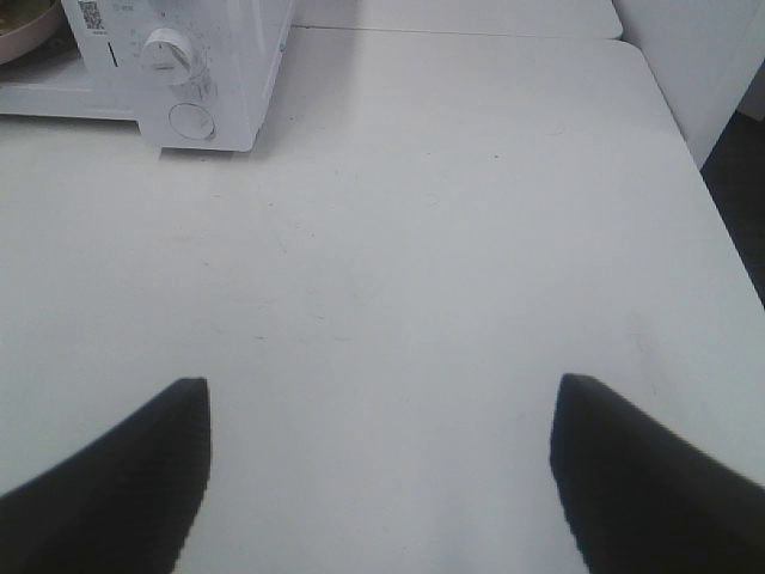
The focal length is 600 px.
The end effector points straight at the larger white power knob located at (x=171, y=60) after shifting 0.14 m left and 0.05 m up.
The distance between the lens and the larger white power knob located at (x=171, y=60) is 0.43 m.
